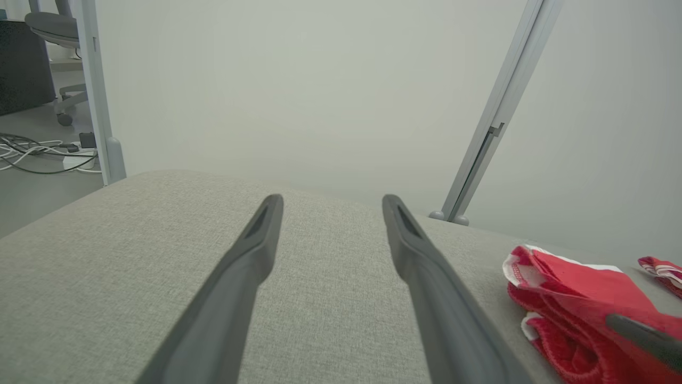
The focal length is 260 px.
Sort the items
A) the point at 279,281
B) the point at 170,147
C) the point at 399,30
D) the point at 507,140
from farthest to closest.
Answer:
1. the point at 170,147
2. the point at 507,140
3. the point at 399,30
4. the point at 279,281

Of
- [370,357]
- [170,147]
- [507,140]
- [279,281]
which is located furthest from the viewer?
[170,147]

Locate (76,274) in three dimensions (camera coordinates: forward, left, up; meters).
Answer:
(0.218, 0.230, -0.080)

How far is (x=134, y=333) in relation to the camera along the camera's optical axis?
183mm

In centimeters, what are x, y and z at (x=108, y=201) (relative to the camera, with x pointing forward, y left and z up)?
(33.1, 30.1, -2.2)

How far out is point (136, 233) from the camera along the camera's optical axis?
277 millimetres

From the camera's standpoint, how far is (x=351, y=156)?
70.6 centimetres

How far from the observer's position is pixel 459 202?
0.729m

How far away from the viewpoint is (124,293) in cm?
21.0

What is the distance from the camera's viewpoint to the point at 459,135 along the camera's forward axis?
644mm

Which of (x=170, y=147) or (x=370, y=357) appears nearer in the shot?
(x=370, y=357)

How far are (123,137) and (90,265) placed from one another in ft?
2.417

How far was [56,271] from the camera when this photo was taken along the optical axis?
0.217 meters

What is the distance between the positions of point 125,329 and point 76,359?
3.1 cm

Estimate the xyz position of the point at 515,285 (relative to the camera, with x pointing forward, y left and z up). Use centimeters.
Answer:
(24.7, -17.0, -9.8)

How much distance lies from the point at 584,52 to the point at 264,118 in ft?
2.468

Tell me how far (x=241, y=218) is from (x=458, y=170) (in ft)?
1.855

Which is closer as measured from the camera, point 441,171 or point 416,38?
point 416,38

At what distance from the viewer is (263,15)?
589 mm

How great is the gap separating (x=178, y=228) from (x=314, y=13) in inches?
20.87

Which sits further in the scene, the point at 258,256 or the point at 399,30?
the point at 399,30

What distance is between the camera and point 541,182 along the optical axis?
2.186ft

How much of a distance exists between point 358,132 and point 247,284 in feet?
2.073
